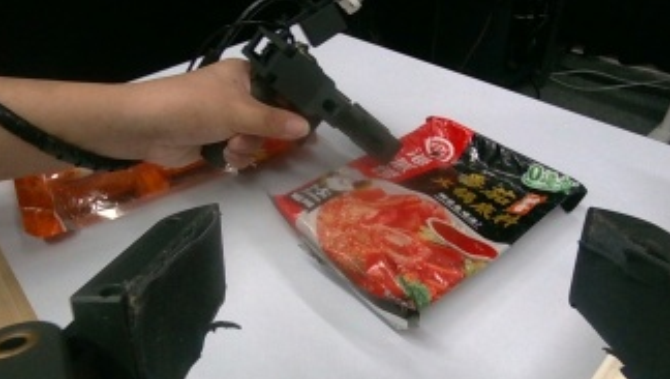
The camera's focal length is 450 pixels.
In this image, is the spot at (123, 332) over 0.096m away from the camera? True or false?
false
Tell me if the spot at (511, 77) is beyond 2m from the camera. True or false?
false
Estimate the camera's range to the spot at (476, 11).
1.51m
Quick one: depth of the spot at (497, 23)?
1.54m
How far off is the spot at (507, 5) from whoever took this picture?
1.51m
Depth to the spot at (147, 170), please.
0.40m
